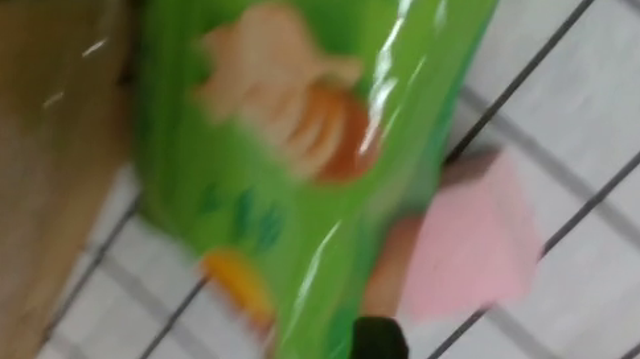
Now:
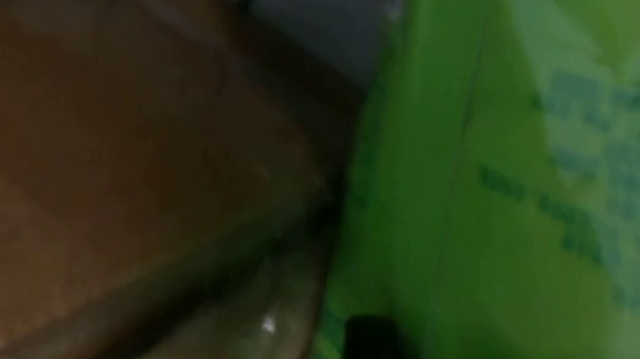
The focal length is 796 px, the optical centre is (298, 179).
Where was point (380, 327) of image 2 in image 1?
on the gripper
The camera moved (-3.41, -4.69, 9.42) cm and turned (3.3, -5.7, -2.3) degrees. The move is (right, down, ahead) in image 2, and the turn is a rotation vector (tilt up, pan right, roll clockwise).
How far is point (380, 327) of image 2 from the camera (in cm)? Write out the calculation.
Match in image 1: it moves with the camera, so can't triangulate
Depth ≈ 10.5 cm
